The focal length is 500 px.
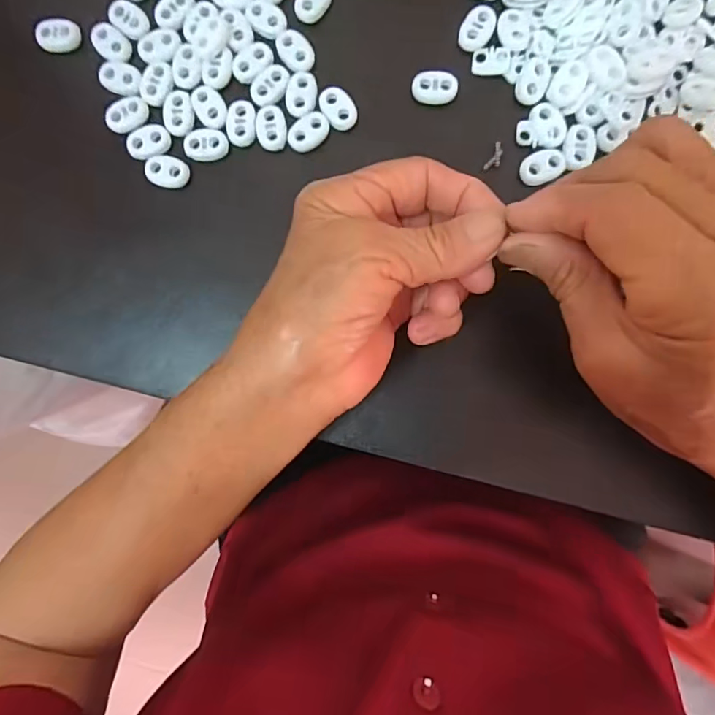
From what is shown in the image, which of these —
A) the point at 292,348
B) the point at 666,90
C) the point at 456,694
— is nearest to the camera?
the point at 292,348

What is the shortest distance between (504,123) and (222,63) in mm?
147

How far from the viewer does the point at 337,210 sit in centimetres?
18.7

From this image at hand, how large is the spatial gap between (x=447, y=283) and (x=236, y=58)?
0.544 feet

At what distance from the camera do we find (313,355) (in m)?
0.175

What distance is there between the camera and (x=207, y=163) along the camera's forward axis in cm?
25.4

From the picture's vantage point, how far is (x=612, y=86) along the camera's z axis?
0.775ft

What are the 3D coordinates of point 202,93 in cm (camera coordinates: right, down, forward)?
(-8.0, -13.6, 25.0)

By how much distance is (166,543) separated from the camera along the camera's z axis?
217 mm

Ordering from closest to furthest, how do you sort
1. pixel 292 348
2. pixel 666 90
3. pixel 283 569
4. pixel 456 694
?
pixel 292 348 → pixel 456 694 → pixel 666 90 → pixel 283 569

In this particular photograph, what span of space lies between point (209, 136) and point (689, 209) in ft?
0.701

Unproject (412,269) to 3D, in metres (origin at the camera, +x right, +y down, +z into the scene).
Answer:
(0.020, -0.033, 0.182)

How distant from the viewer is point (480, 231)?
18.7cm

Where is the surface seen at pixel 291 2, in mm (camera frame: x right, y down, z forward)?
(-34, -183, 248)

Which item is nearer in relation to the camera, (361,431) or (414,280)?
(414,280)

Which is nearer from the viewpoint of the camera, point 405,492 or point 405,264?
point 405,264

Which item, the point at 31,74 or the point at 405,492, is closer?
the point at 405,492

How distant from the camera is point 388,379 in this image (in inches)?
9.86

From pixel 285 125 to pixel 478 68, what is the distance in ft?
0.335

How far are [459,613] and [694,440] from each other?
0.142m

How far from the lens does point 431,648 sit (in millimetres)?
231

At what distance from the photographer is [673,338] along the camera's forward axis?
143mm

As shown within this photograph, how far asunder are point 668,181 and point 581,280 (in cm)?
3.9
